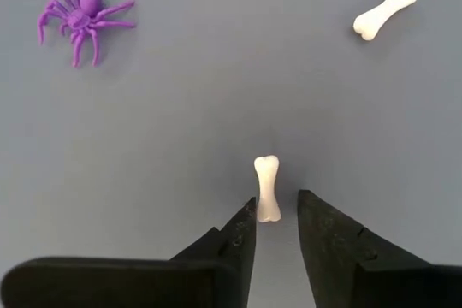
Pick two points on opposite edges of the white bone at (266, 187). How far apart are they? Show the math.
Physical size ≈ 2.6 cm
Opposite edges: (266, 156), (268, 222)
Apparent size = sqrt((268 - 266)^2 + (222 - 156)^2) = 66 px
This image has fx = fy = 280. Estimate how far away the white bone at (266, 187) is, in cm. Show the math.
Distance from the camera = focal length * physical size / apparent size = 280 * 2.6 / 66 = 11.0 cm
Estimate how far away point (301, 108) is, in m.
0.106
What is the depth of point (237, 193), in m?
0.111
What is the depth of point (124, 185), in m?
0.111
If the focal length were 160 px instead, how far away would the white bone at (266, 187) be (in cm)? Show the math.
Distance from the camera = focal length * physical size / apparent size = 160 * 2.6 / 66 = 6.3 cm
